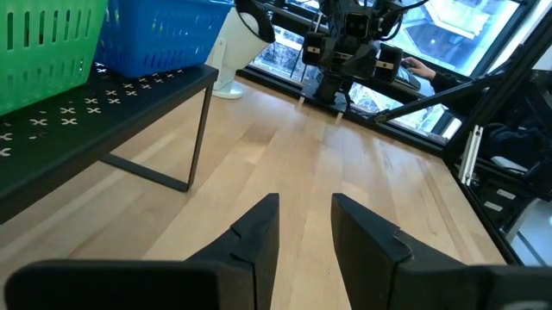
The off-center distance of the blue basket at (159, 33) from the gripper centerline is 0.088m left.
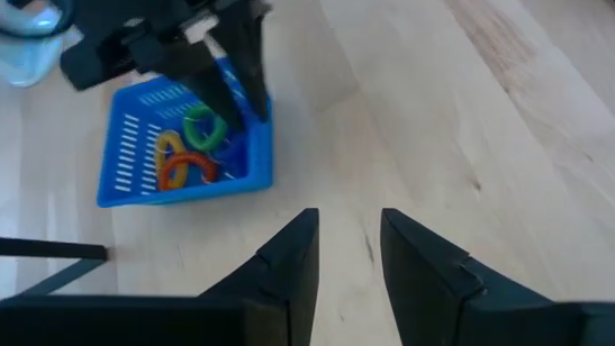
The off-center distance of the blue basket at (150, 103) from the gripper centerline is 0.171m left.
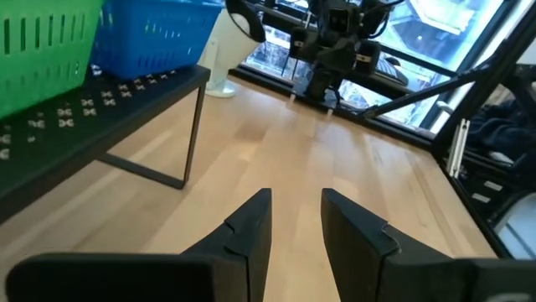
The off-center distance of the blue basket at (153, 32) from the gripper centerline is 0.089m left.
